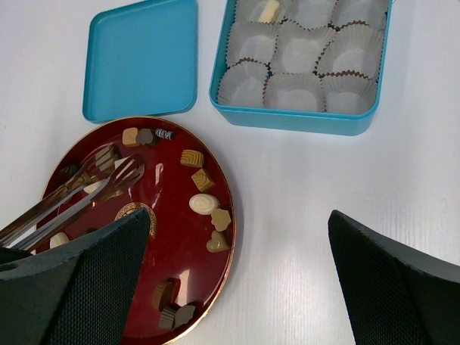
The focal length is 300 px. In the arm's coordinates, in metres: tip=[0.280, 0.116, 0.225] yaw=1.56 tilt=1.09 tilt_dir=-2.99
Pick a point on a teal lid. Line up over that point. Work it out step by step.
Teal lid: pixel (141, 45)
Where the gripper would land: (293, 230)
Error right in the image ≈ -0.223 m
Error up in the image ≈ 0.279 m
Image right, in the arm's axes = (cos(yaw), sin(yaw)) = (cos(1.56), sin(1.56)) = (0.011, 1.000)
Image up, in the arm's axes = (-sin(yaw), cos(yaw)) = (-1.000, 0.011)
Move = error right · image right + error up · image up = -0.223 · (0.011, 1.000) + 0.279 · (-1.000, 0.011) = (-0.281, -0.220) m
Target = tip + move = (0.280, 0.116) + (-0.281, -0.220) = (-0.001, -0.104) m
Distance to move = √((-0.281)² + (-0.220)²) = 0.357 m
Lined up before moving (within 0.02 m)? 0.357 ≥ 0.02, so no
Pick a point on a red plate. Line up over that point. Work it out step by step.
Red plate: pixel (177, 255)
Where the gripper would land: (293, 230)
Error right in the image ≈ -0.149 m
Error up in the image ≈ -0.033 m
Image right, in the arm's axes = (cos(yaw), sin(yaw)) = (cos(1.56), sin(1.56)) = (0.011, 1.000)
Image up, in the arm's axes = (-sin(yaw), cos(yaw)) = (-1.000, 0.011)
Move = error right · image right + error up · image up = -0.149 · (0.011, 1.000) + (-0.033) · (-1.000, 0.011) = (0.031, -0.149) m
Target = tip + move = (0.280, 0.116) + (0.031, -0.149) = (0.311, -0.033) m
Distance to move = √(0.031² + (-0.149)²) = 0.152 m
Lined up before moving (within 0.02 m)? 0.152 ≥ 0.02, so no
